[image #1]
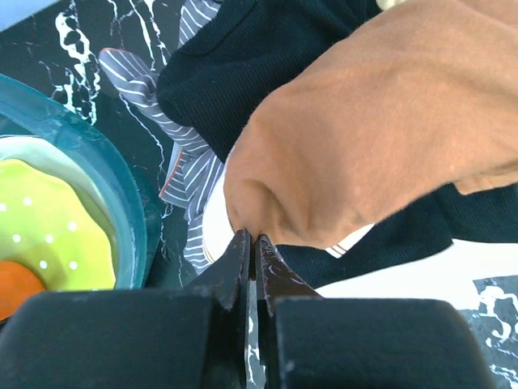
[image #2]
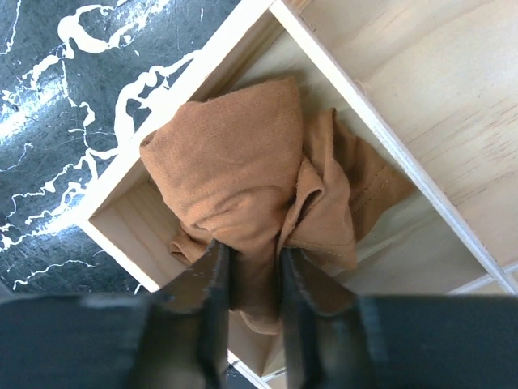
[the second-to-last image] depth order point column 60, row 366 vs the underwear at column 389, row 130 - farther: underwear at column 389, row 130
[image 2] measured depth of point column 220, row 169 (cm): 10.6
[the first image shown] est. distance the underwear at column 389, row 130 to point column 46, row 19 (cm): 30.0
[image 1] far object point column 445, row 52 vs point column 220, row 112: point column 220, row 112
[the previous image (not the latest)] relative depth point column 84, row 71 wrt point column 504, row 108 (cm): 15.1
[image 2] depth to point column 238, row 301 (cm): 12.5
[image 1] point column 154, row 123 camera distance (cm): 25.8
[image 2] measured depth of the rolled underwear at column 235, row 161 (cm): 10.6
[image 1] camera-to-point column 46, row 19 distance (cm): 26.3
